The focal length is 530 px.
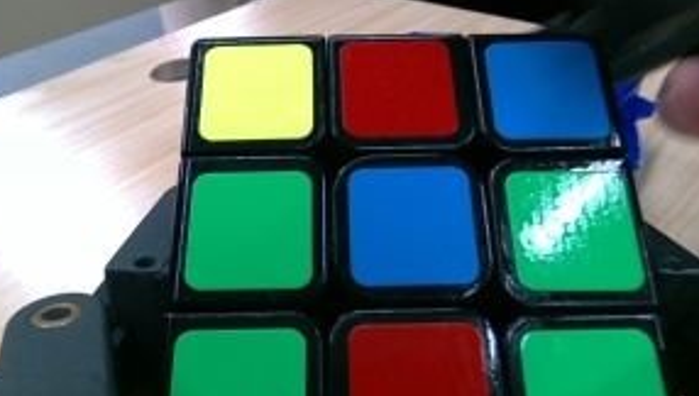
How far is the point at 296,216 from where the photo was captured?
0.226ft

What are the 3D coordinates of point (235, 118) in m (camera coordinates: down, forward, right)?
(-0.011, 0.072, -0.016)

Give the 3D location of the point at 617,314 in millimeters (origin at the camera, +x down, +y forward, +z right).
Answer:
(15, 68, 33)

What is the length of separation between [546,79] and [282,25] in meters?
0.483

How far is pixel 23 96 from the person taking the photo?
425 mm

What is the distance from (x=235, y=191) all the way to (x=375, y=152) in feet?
0.064

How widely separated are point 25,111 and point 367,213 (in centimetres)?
42.9

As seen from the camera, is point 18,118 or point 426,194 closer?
point 426,194

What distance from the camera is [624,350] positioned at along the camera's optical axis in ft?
0.217

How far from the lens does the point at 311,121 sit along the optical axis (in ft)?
0.236

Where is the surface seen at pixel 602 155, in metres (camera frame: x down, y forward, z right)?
(-0.006, 0.074, 0.035)

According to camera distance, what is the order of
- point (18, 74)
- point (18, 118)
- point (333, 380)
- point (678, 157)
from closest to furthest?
point (333, 380) → point (678, 157) → point (18, 118) → point (18, 74)

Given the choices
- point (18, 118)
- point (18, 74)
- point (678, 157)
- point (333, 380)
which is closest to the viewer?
point (333, 380)

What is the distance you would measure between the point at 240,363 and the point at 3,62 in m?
1.808

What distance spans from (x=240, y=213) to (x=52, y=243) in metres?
0.255

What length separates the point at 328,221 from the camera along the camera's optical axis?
69 mm

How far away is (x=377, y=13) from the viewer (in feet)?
1.768

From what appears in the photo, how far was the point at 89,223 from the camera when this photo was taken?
0.946 ft

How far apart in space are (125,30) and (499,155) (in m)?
2.097

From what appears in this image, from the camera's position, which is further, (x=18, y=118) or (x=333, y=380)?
(x=18, y=118)

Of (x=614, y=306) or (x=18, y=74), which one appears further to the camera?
(x=18, y=74)

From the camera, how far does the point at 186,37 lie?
51.2 centimetres

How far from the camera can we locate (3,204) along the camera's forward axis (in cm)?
30.7
